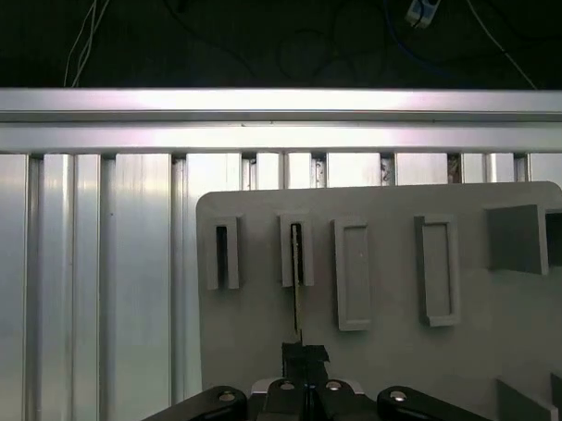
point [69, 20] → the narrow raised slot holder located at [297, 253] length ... 120.9 centimeters.
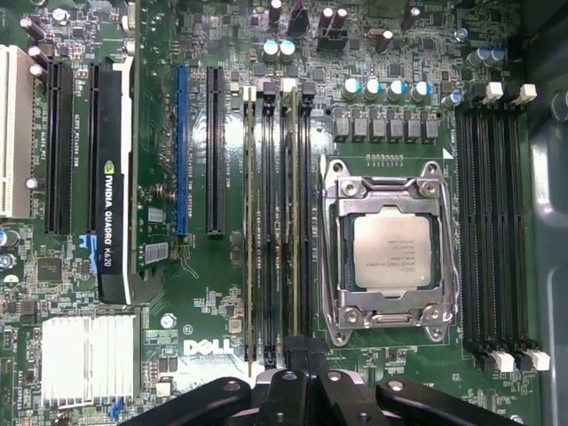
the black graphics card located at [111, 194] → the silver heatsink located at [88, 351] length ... 9.9 centimeters.
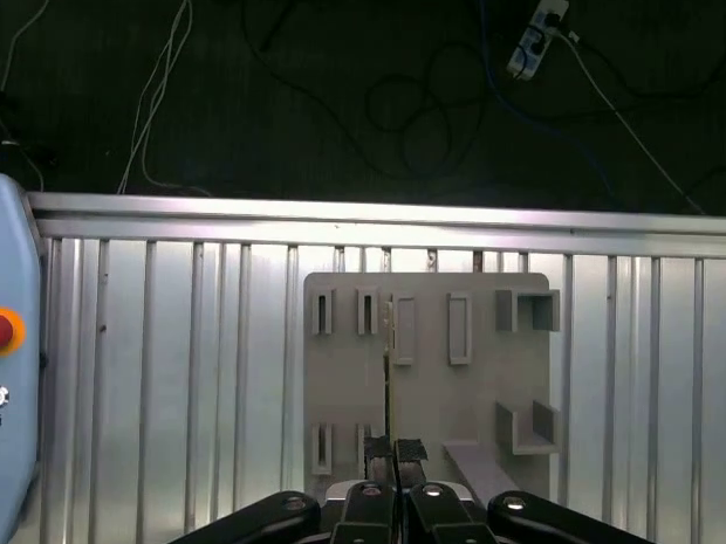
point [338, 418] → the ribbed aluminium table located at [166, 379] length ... 14.8 centimeters.
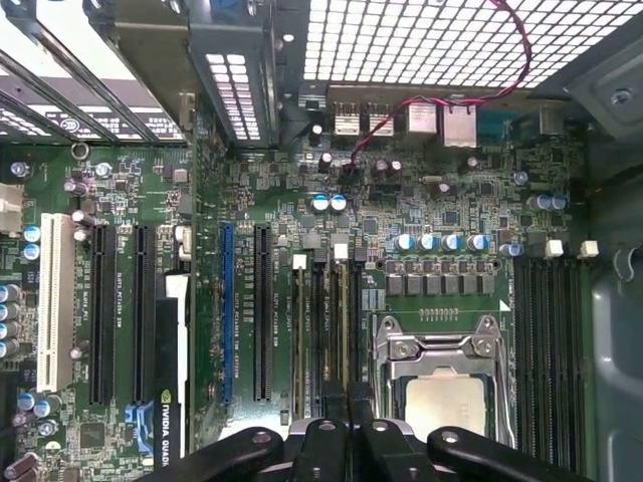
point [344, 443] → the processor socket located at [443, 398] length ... 12.6 centimeters.
